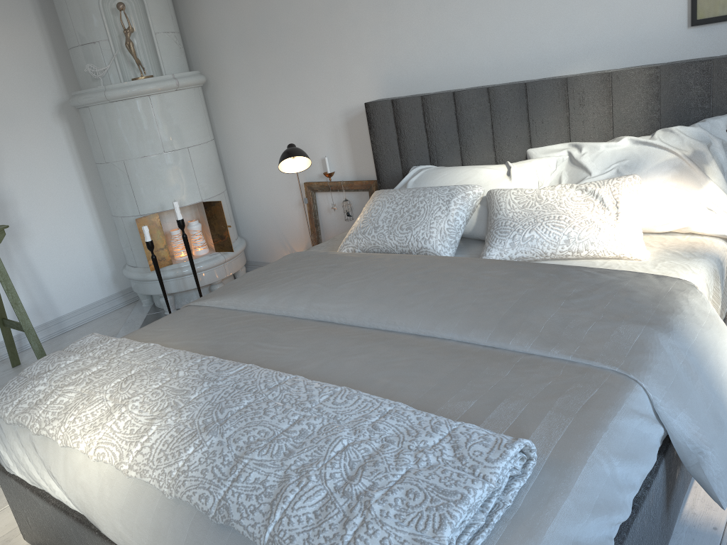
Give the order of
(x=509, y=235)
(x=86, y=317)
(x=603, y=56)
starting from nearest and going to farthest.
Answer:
(x=509, y=235)
(x=603, y=56)
(x=86, y=317)

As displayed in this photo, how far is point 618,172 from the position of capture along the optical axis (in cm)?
223

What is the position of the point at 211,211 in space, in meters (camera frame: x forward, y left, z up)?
(3.69, 0.89, 0.42)

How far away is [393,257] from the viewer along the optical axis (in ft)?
6.96

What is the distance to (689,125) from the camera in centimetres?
223

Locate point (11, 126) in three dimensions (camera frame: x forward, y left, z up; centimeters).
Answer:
(357, 200, 89)

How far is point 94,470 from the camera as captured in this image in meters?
1.38

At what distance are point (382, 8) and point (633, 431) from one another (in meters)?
2.42

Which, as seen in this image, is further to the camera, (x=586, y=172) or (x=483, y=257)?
(x=586, y=172)

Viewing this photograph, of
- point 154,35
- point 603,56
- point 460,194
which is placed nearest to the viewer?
point 460,194

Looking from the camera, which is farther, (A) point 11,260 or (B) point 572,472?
(A) point 11,260

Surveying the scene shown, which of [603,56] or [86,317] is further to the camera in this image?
[86,317]

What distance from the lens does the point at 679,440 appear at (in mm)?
1329

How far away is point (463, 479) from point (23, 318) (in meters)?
2.83

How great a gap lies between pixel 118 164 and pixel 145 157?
0.16m

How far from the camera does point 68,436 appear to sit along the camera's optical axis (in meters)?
1.44

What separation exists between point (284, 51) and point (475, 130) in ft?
4.32

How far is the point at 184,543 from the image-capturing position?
3.79 feet

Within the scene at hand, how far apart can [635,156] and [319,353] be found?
137 centimetres

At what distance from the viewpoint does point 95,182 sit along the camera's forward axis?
3.98 m

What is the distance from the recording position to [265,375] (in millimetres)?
1448

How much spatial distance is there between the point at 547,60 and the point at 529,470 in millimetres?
2043

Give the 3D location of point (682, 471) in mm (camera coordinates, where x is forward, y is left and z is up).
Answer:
(1584, -803, -472)
